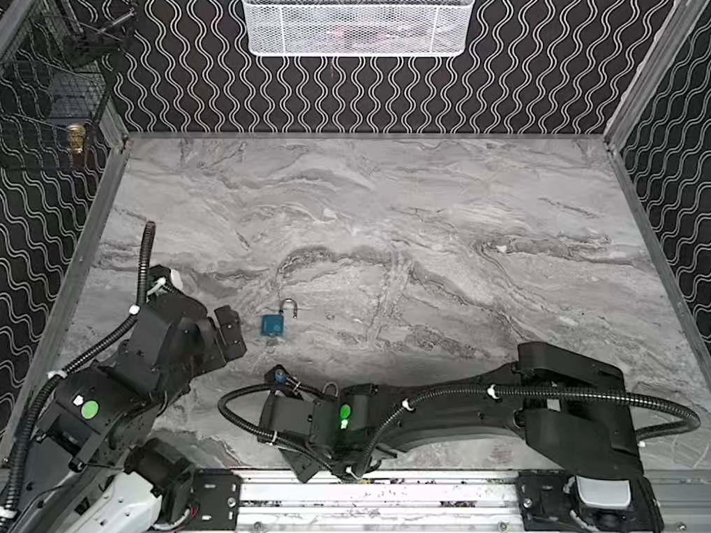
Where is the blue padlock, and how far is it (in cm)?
(276, 325), 92.3 cm
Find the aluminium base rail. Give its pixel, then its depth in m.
(352, 505), 0.766 m
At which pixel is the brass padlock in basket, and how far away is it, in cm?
(75, 130), 82.3 cm
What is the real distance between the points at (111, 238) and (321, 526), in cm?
65.0
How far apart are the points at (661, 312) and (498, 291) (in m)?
0.292
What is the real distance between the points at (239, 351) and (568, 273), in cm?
66.0
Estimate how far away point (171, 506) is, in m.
0.662
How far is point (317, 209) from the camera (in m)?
1.092
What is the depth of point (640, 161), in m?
1.176
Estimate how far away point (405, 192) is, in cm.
112.5
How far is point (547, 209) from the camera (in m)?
1.095
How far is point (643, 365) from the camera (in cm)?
89.0
